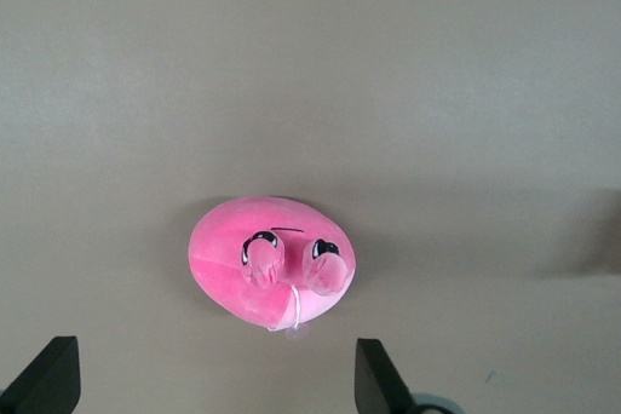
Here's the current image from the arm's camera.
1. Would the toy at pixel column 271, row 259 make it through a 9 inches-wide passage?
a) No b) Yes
b
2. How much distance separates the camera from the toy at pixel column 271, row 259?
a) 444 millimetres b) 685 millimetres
a
